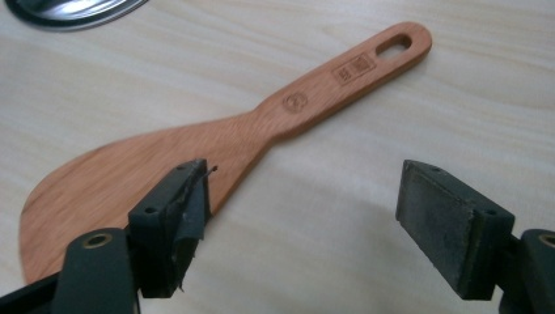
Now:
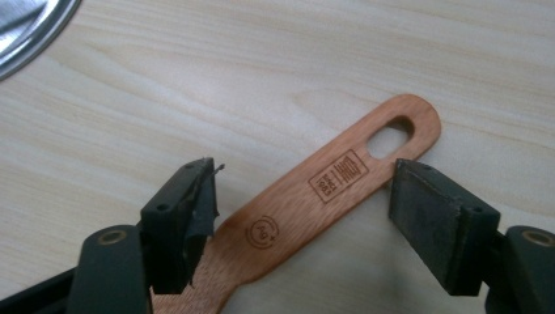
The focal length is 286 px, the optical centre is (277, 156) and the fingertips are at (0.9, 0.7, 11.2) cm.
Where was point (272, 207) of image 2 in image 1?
[303, 86]
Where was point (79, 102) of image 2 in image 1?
[167, 32]
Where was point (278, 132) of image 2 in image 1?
[311, 49]
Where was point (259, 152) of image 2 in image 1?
[295, 60]
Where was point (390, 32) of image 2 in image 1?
out of view
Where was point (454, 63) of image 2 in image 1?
[445, 6]
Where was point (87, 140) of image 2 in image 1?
[170, 54]
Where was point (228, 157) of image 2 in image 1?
[272, 64]
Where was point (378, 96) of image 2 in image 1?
[386, 26]
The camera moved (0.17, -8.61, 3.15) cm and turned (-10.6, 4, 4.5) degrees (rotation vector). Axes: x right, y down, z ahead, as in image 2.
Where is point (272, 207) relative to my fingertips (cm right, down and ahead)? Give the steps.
In image 1: (303, 86)
Lens distortion: small
Without the rotation = (303, 86) rotated by (10.6, -4, -4.5) degrees = (276, 26)
Disparity in y = 26 − 207 = -181 px
Pixels from centre = 26 − 156 = -130 px
Depth = (focal length × move down − pixels from centre × move ahead) / disparity = (286 × (-8.61) − (-130) × 3.15) / (-181) = (-2462.46 − (-409.5)) / (-181) = -2052.96 / (-181) = 11.3 cm
Right of the camera = (x − centre x) × depth / focal length = (272 − 277) × 11.3 / 286 = -0.2 cm
Down from the camera = (y − centre y) × depth / focal length = (207 − 156) × 11.3 / 286 = 2.0 cm
From the fingertips = (right, down, depth) − fingertips = (-0.2, 2.0, 11.3) − (0.9, 0.7, 11.2) = (-1.1, 1.3, 0.1) cm
Between the fingers? maybe
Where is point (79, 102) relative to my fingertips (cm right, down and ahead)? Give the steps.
In image 1: (167, 32)
Lens distortion: small
Without the rotation = (167, 32) rotated by (10.6, -4, -4.5) degrees = (117, -31)
Disparity in y = -31 − 102 = -133 px
Pixels from centre = -31 − 156 = -187 px
Depth = (focal length × move down − pixels from centre × move ahead) / disparity = (286 × (-8.61) − (-187) × 3.15) / (-133) = (-2462.46 − (-589.05)) / (-133) = -1873.41 / (-133) = 14.1 cm
Right of the camera = (x − centre x) × depth / focal length = (79 − 277) × 14.1 / 286 = -9.8 cm
Down from the camera = (y − centre y) × depth / focal length = (102 − 156) × 14.1 / 286 = -2.7 cm
From the fingertips = (right, down, depth) − fingertips = (-9.8, -2.7, 14.1) − (0.9, 0.7, 11.2) = (-10.7, -3.4, 2.9) cm
Between the fingers? no
